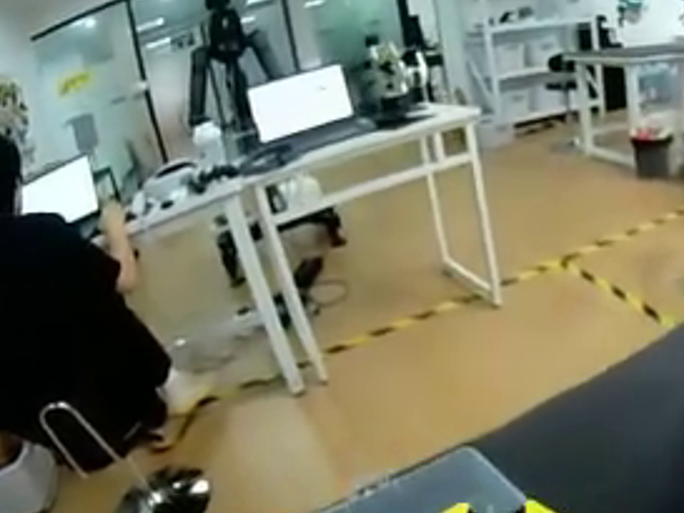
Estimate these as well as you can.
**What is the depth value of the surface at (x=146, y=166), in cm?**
Around 535.6 centimeters

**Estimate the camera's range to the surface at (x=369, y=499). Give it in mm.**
Around 273 millimeters

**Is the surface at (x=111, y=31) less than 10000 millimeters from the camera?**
Yep

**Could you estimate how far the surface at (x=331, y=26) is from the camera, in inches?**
Around 214.9 inches

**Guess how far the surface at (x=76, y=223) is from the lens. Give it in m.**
Around 1.638 meters

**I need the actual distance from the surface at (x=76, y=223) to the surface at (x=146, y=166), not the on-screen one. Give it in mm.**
Around 3998 millimeters

